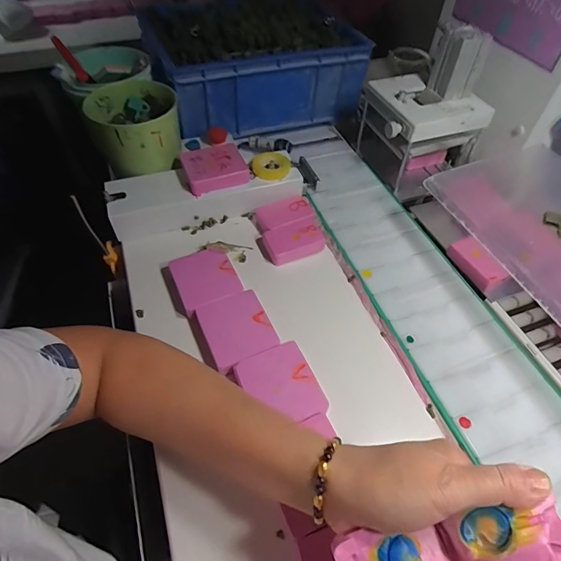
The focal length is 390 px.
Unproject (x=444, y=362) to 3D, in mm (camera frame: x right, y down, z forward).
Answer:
(169, 85, 400)

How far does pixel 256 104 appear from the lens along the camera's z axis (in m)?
0.633

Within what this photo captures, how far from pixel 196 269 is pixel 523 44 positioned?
48.9 centimetres

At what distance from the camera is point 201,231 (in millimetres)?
523

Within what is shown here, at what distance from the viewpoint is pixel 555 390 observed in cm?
38.4

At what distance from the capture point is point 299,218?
514 millimetres

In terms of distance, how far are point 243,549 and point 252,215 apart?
38.3cm

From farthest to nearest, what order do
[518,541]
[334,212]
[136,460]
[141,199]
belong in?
[334,212], [141,199], [136,460], [518,541]

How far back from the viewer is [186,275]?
459 mm

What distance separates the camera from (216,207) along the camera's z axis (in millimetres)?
513

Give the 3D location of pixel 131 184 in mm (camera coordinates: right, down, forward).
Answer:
(-194, -126, 503)

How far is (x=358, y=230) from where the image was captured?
0.516 meters

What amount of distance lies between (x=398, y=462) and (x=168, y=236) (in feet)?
1.306

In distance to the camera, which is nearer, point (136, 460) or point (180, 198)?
point (136, 460)

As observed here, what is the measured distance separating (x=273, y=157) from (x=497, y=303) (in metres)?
0.344

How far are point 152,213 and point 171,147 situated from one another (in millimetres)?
96

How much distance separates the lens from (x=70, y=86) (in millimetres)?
510

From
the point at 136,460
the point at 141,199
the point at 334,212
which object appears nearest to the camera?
the point at 136,460

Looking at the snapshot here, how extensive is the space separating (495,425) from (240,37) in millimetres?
622

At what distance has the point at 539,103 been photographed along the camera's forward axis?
1.604ft

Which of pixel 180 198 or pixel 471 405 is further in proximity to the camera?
pixel 180 198

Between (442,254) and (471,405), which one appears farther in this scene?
(442,254)

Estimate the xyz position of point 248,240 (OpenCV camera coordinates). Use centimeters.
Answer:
(-4.2, -5.2, 50.7)
